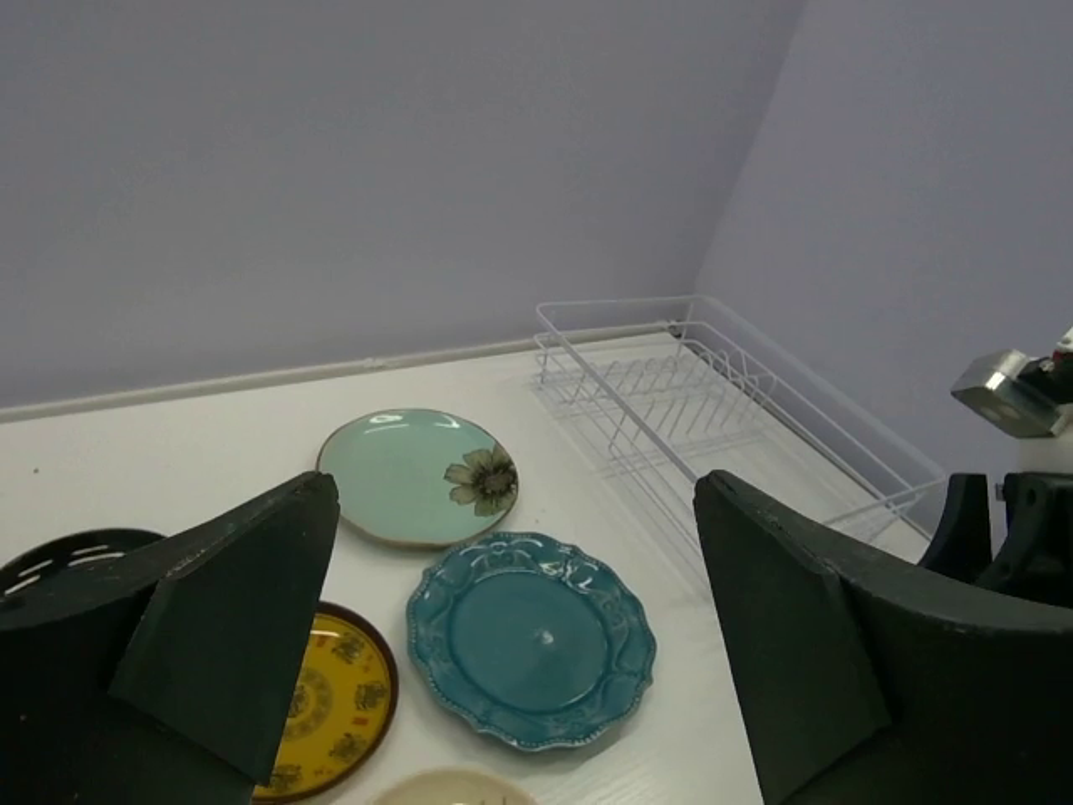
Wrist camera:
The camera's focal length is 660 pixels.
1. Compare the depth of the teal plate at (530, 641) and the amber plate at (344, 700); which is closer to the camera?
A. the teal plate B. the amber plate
B. the amber plate
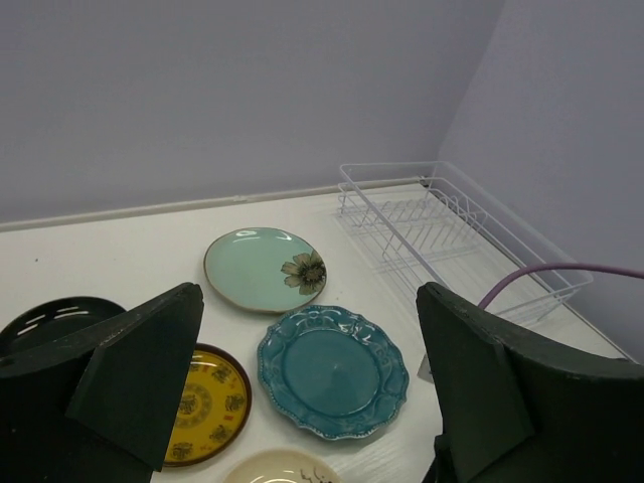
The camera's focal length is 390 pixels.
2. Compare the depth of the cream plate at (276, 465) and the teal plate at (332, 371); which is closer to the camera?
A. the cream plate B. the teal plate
A. the cream plate
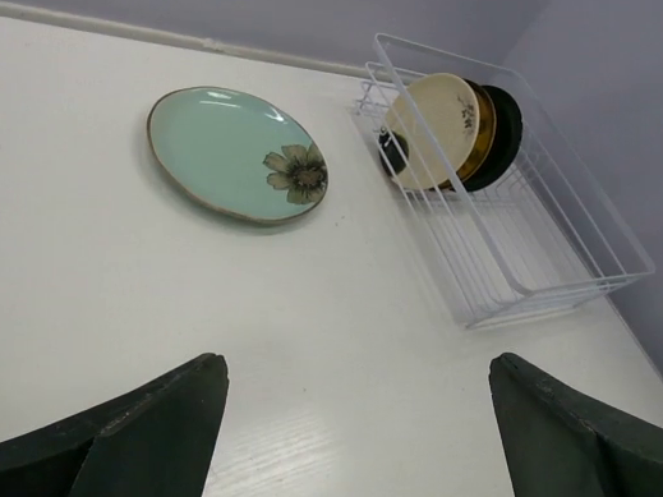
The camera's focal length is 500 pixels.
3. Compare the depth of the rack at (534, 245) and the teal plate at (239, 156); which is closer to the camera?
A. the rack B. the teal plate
B. the teal plate
